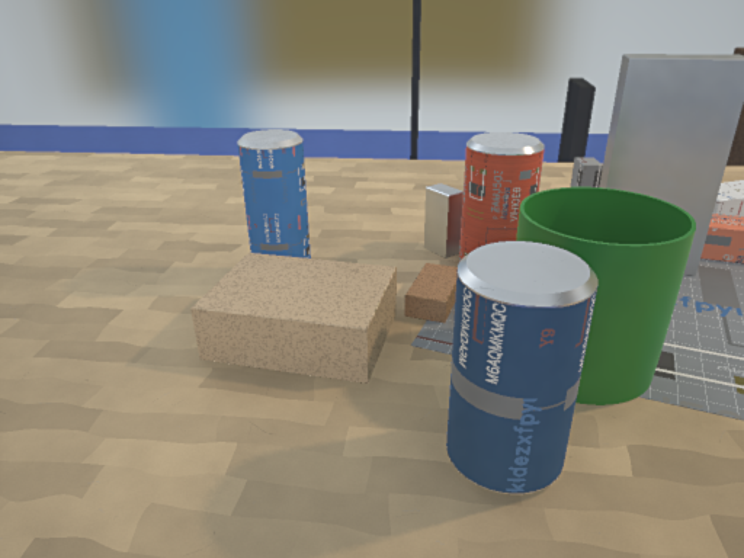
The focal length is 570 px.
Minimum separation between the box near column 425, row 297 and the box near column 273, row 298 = 7mm
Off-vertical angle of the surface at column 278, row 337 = 0 degrees
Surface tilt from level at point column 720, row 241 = 90 degrees
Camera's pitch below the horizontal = 27 degrees
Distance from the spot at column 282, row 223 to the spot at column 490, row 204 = 177mm
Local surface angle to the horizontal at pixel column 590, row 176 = 89 degrees
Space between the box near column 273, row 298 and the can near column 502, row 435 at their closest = 70mm
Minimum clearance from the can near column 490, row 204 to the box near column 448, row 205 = 9mm
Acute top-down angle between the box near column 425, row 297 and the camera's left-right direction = 70 degrees
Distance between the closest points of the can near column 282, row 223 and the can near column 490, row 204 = 141mm
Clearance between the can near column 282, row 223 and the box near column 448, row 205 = 126mm
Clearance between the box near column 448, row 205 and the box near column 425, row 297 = 56mm
